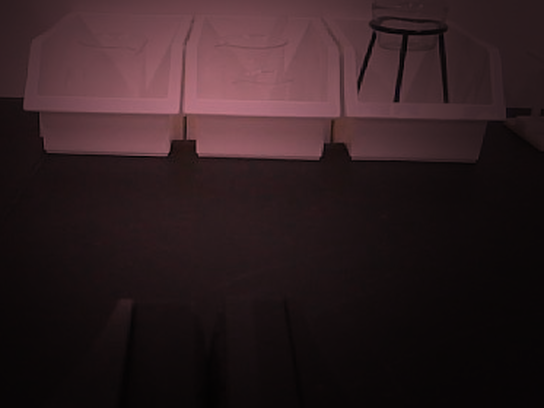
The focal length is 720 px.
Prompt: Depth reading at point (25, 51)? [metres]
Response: About 0.858 meters

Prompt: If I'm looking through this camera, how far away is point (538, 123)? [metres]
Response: About 0.814 meters

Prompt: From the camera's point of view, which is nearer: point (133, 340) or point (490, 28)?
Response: Point (133, 340)

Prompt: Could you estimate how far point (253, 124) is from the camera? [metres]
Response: About 0.702 meters

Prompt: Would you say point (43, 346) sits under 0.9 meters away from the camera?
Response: Yes

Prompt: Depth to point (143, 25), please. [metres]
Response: About 0.831 meters

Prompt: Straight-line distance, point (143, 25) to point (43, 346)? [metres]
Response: About 0.507 meters

